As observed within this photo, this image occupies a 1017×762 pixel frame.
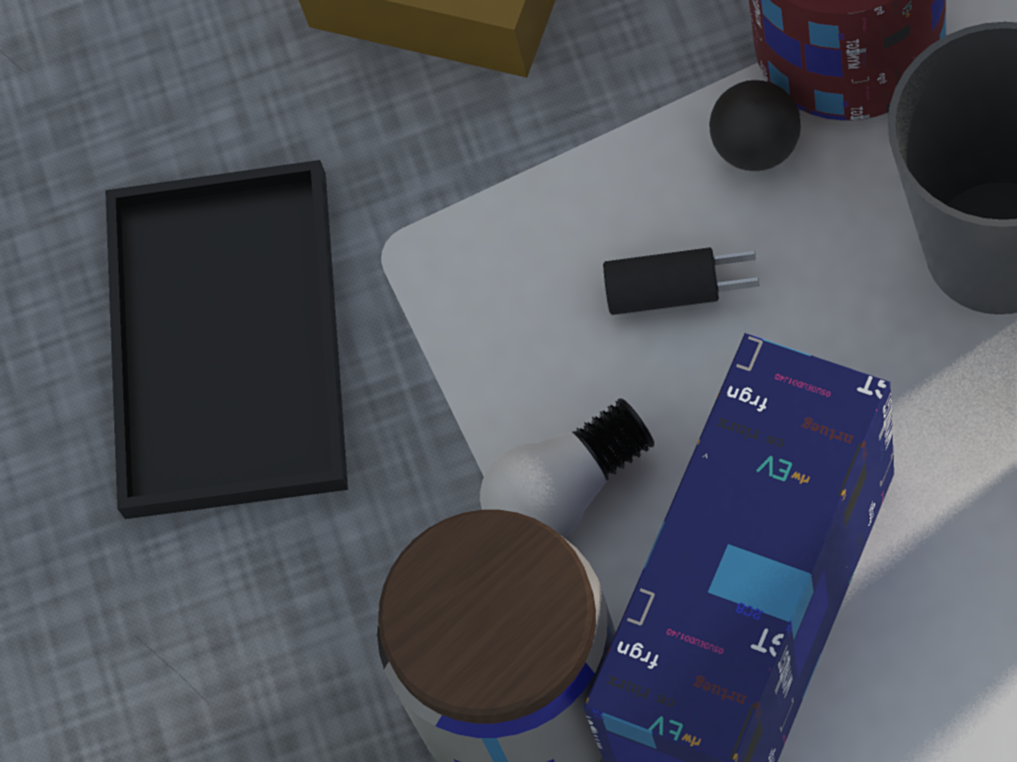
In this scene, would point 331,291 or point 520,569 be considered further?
point 331,291

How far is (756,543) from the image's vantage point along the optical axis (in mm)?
1143

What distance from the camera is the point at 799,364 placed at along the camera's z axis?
116.9 centimetres

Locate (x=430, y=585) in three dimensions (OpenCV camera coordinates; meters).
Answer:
(-0.030, 0.078, 1.142)

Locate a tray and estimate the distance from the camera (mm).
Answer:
(223,340), 1317 mm

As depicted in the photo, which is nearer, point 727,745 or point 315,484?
point 727,745

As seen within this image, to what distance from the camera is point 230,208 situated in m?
1.342

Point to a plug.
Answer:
[669,280]

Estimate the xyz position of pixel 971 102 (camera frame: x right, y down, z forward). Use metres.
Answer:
(0.192, -0.115, 1.242)

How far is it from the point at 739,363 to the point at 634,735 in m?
0.152

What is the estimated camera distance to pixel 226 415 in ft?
4.274

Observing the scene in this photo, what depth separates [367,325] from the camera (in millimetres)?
1314

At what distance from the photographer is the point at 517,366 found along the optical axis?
1.296m

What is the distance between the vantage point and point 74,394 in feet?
4.330

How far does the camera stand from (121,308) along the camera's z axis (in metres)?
1.323

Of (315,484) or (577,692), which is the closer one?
(577,692)

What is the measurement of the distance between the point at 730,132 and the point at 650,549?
18.4cm

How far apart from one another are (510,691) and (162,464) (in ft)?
0.804

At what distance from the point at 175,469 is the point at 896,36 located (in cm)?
35.9
